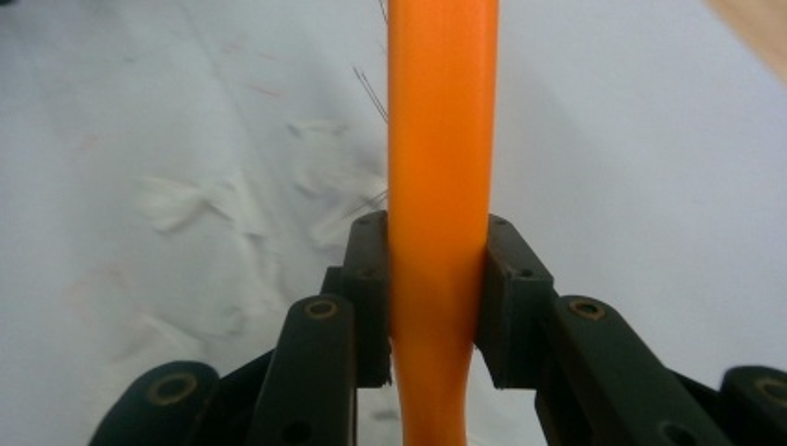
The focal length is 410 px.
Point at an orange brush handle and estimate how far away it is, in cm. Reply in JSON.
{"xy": [440, 30], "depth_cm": 7.6}
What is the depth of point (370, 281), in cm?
7.5
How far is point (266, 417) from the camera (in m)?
0.05
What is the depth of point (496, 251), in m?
0.09
